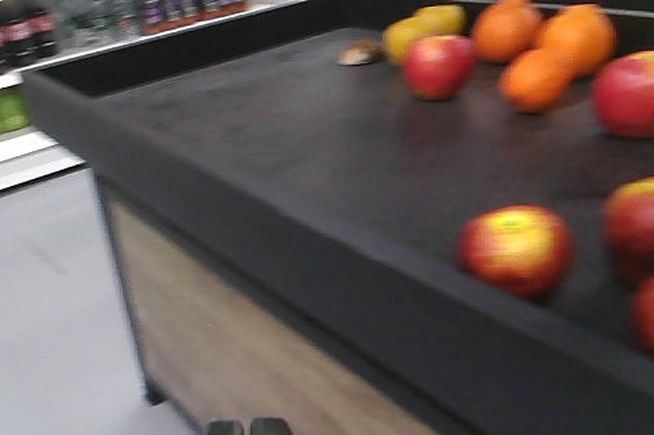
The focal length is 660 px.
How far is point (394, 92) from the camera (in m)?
1.028
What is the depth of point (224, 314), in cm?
95.7
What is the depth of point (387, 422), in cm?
68.9
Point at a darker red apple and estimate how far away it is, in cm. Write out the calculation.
Pixel: (635, 88)
Edge pixels: (633, 54), (633, 136)
Size in the image = 136 - 54 = 82 px
True size ≈ 8.9 cm
Distance from the camera = focal length * true size / size in the image = 660 * 8.9 / 82 = 71.6 cm
